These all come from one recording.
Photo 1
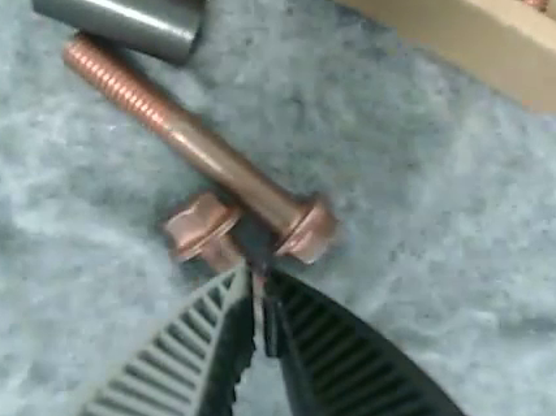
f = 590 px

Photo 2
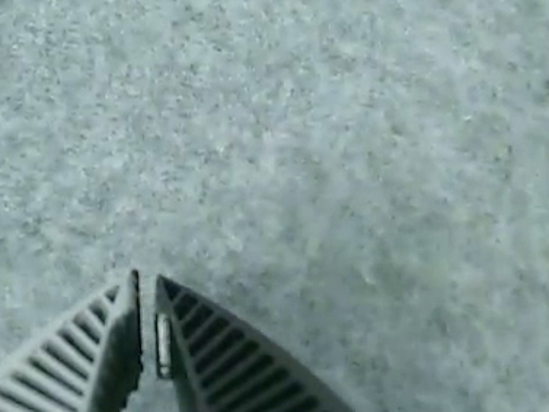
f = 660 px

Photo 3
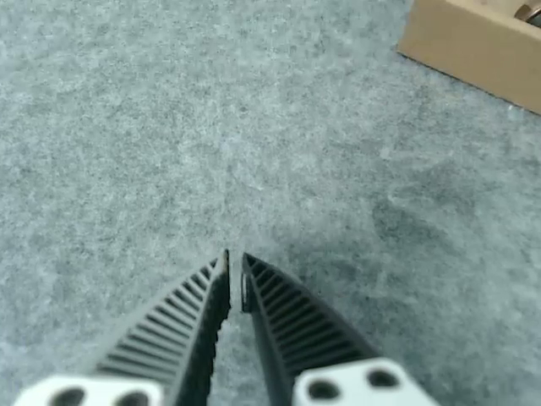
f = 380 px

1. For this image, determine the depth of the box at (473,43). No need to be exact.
0.17 m
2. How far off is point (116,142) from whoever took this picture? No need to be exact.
0.18 m
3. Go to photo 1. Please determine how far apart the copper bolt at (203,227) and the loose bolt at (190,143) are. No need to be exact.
0.02 m
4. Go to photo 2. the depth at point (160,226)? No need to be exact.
0.15 m
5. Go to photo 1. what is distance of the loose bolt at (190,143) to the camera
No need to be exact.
0.14 m
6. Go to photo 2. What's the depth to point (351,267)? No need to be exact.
0.16 m
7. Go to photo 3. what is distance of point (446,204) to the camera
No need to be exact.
0.16 m
